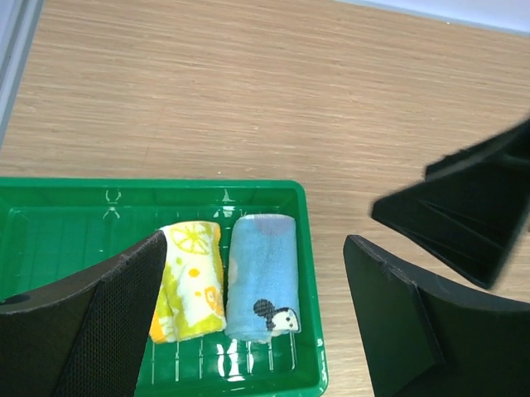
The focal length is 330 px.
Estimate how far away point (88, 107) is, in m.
0.457
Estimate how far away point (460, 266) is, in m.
0.164
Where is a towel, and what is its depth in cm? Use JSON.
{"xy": [262, 308], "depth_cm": 35.1}
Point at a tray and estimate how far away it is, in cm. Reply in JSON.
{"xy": [70, 223], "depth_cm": 39.8}
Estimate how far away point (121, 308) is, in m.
0.098
